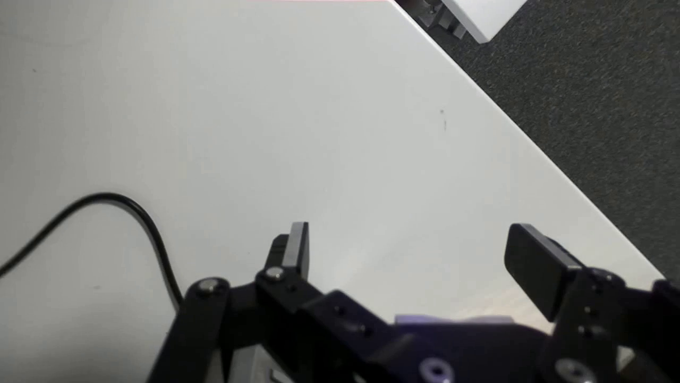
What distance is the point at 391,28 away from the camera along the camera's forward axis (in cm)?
31.5

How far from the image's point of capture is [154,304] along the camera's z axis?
1.182 ft

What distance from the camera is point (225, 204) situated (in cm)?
34.1

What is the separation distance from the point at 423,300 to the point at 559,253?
11.01 inches

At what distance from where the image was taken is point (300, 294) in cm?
10.4

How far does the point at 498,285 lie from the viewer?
0.399 metres

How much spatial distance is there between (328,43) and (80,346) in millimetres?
379

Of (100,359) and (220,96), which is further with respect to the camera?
(100,359)

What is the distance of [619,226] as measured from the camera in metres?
1.559

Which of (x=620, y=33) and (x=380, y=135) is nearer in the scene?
(x=380, y=135)

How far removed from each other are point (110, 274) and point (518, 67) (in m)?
1.397

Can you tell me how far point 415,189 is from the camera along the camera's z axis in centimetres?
35.7

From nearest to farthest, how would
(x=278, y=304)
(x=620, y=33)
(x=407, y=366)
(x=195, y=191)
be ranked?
(x=407, y=366) < (x=278, y=304) < (x=195, y=191) < (x=620, y=33)

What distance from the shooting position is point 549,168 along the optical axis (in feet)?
1.207

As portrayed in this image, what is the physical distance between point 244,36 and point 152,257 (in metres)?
0.220

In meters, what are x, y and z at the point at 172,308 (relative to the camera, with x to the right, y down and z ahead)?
(-0.162, 0.118, 0.364)

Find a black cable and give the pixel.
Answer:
(127, 201)

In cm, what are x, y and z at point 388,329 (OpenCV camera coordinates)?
(1.2, 3.2, 8.4)
